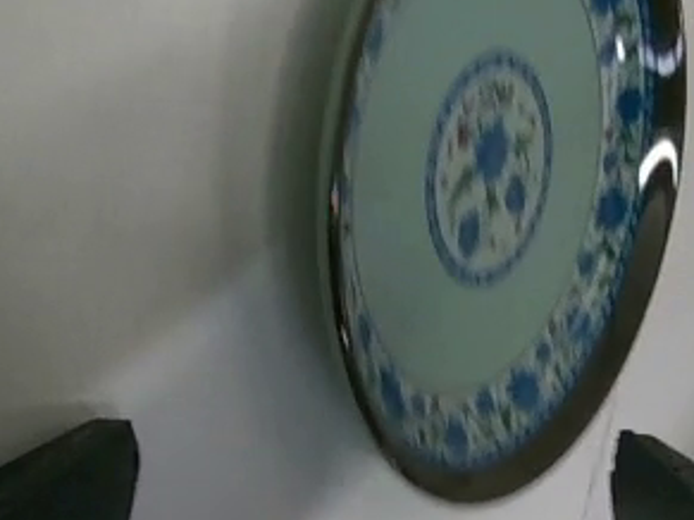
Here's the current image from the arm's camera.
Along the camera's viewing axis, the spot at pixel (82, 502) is thirteen centimetres out.
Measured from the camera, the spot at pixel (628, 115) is twenty-six centimetres away.
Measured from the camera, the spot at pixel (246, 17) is sixteen centimetres away.
